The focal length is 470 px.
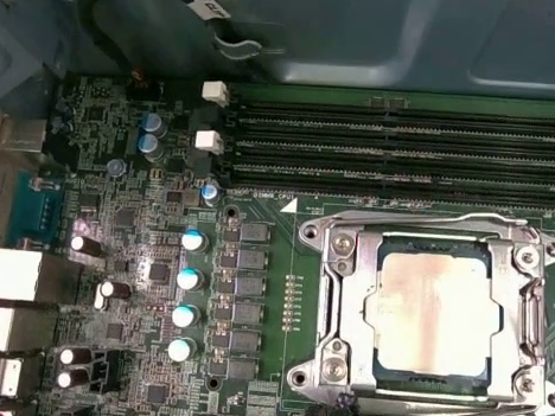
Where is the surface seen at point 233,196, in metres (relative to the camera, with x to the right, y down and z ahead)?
(-0.018, -0.005, 0.194)

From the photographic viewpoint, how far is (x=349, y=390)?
166mm

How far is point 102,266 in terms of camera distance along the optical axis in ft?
0.62

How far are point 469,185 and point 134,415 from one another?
0.16 meters

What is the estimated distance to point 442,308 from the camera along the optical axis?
16.8cm

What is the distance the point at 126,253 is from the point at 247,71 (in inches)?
3.55

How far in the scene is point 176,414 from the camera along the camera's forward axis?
17.4cm

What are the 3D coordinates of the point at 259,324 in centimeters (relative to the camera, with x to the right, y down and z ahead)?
(-0.7, 4.4, 17.7)

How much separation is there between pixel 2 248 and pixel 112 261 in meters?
0.04

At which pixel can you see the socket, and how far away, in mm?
(329, 309), 176 mm

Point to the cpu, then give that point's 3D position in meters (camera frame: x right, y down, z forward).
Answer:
[435,312], at (0.058, 0.038, 0.168)

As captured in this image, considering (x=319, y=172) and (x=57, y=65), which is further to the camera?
(x=319, y=172)

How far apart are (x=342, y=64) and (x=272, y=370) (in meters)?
0.12

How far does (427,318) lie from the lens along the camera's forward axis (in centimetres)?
16.8

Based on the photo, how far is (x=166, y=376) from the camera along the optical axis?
0.583 ft

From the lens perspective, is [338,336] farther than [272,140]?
No

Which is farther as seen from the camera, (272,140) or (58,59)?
(272,140)

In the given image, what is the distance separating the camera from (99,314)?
186 mm

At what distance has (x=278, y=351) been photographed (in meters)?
0.18
